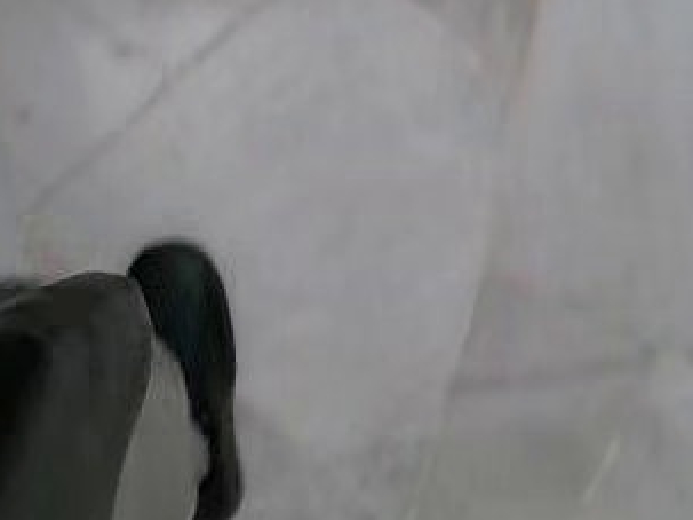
[request] For this image, determine the depth of the surface at (415,37). Answer in meters. Tell me briefly.
[reply] The z-distance from the camera to the surface at (415,37) is 0.650 m.
[request] How far from the camera would you say the surface at (431,493) is (meters)? Tell me briefly.
[reply] Along the camera's viewing axis, the surface at (431,493) is 0.665 m out.
[request] At what distance from the camera does the surface at (392,266) appear (meters)? Tell me briefly.
[reply] In this image, the depth of the surface at (392,266) is roughly 0.655 m.
[request] What is the depth value of the surface at (293,95) (meters)? Tell me briefly.
[reply] In this image, the depth of the surface at (293,95) is roughly 0.641 m.
[request] What's the camera depth reading for the surface at (332,440) (meters)? Tell me briefly.
[reply] The distance from the camera to the surface at (332,440) is 0.656 m.
